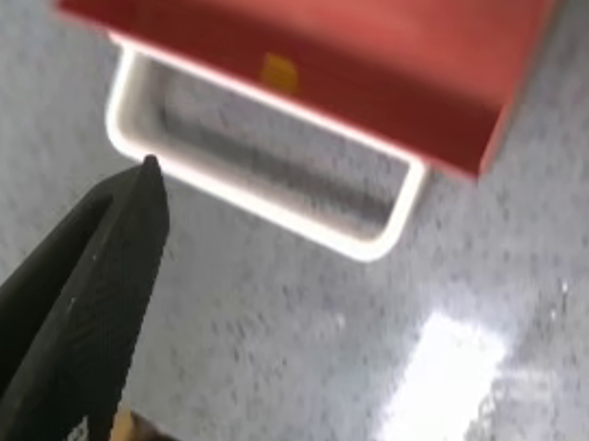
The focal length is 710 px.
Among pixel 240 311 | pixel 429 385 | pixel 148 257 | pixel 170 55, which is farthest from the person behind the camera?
pixel 240 311

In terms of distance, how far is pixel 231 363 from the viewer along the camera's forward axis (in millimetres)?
369

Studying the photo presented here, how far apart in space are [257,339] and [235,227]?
0.191ft

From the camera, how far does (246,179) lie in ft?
1.17

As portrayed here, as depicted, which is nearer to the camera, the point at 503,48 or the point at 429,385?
the point at 503,48

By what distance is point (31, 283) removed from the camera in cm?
9.5

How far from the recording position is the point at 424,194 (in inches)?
12.78

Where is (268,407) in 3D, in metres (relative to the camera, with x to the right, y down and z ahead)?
(-0.012, 0.096, 0.364)

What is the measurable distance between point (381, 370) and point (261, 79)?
0.493 feet

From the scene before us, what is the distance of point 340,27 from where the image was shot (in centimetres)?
33.1

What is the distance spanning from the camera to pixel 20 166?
0.40 m

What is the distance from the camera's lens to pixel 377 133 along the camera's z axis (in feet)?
0.88

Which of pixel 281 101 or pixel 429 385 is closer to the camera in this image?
pixel 281 101

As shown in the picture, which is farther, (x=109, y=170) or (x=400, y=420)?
(x=109, y=170)

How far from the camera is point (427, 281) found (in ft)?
1.08

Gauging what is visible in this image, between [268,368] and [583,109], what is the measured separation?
197 mm

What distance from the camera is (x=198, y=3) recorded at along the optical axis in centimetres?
35.5

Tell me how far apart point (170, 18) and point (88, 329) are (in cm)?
29.1

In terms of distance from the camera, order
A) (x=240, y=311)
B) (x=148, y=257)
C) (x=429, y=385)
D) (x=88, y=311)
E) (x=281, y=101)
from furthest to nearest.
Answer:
(x=240, y=311) > (x=429, y=385) > (x=281, y=101) > (x=148, y=257) > (x=88, y=311)

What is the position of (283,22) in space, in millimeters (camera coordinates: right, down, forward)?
(-4, -95, 341)

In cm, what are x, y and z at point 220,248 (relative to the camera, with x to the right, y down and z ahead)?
(-3.6, 1.4, 36.4)

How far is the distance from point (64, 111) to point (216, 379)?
6.41 inches

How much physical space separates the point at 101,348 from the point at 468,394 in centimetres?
26.1
